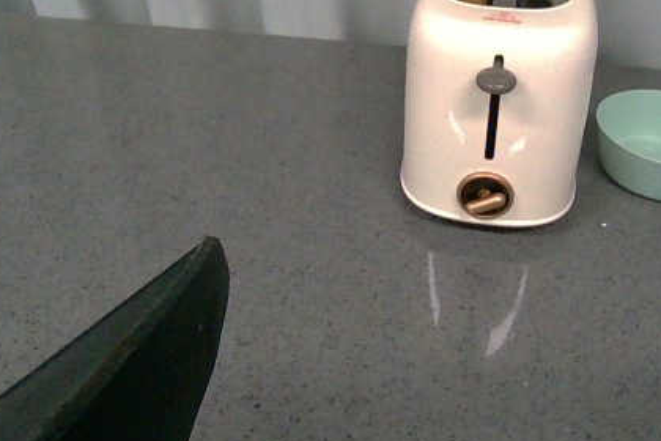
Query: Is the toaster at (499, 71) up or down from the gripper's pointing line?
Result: Down.
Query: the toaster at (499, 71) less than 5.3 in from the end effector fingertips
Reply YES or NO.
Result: NO.
